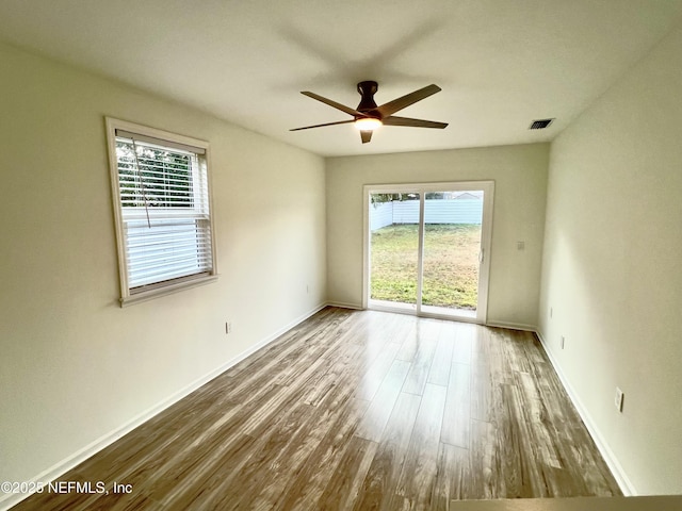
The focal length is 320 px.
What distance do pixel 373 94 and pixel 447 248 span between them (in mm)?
2872

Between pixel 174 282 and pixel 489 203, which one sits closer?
pixel 174 282

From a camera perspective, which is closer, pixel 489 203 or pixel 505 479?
pixel 505 479

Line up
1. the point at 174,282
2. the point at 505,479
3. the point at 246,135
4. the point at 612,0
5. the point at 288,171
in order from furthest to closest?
1. the point at 288,171
2. the point at 246,135
3. the point at 174,282
4. the point at 505,479
5. the point at 612,0

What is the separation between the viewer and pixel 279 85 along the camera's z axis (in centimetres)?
221

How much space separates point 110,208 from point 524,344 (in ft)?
14.1

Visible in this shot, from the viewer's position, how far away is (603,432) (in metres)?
2.07

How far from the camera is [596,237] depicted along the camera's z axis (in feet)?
7.59

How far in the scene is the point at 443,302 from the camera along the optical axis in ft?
15.5

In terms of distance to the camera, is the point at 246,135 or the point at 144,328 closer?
the point at 144,328

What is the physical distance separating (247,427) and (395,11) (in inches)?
106

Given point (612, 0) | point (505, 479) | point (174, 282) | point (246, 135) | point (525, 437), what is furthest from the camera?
point (246, 135)

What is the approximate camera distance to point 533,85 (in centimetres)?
220

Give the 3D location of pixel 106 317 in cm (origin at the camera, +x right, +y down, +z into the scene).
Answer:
(-159, 42, 213)

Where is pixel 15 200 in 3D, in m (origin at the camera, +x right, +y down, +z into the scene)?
(-1.74, -0.29, 1.68)

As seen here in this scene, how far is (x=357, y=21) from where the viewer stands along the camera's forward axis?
4.89ft

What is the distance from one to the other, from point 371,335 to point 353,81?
292 cm

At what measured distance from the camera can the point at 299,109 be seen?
8.83 feet

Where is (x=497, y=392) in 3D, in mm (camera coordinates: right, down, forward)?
(1357, 1191, 2742)

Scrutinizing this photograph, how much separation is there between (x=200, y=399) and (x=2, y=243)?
1739mm

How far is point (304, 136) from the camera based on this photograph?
12.0ft

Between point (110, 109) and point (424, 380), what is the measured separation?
3.26 meters

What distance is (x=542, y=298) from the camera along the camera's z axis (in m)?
3.90
